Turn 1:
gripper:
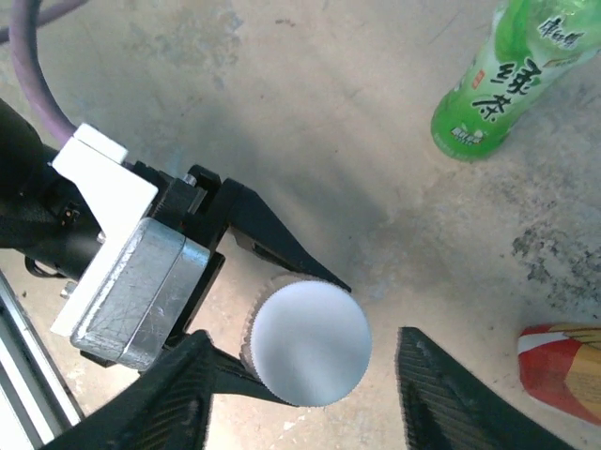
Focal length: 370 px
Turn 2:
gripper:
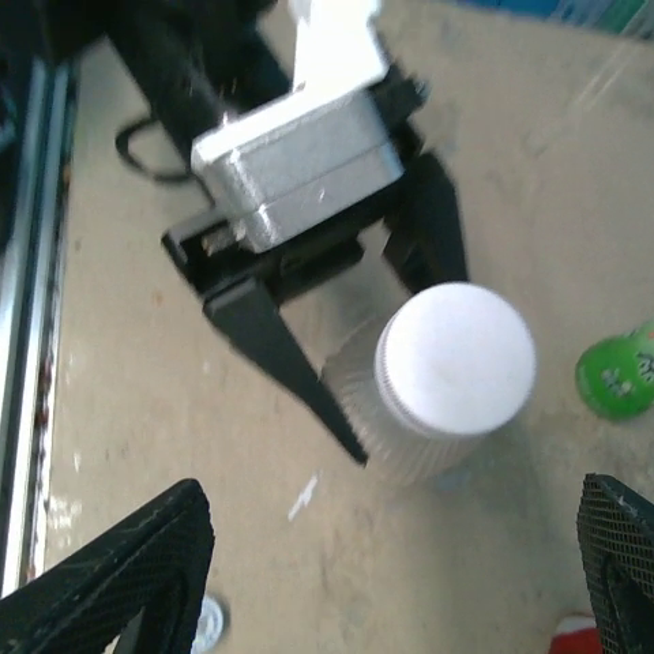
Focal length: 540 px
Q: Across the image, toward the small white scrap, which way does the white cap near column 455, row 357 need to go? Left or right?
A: Left.
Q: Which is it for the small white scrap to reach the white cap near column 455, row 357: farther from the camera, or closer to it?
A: Closer.
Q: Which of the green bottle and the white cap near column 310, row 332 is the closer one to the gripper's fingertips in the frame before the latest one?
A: The white cap.
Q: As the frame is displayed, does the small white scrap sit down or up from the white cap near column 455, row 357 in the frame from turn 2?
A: Down.
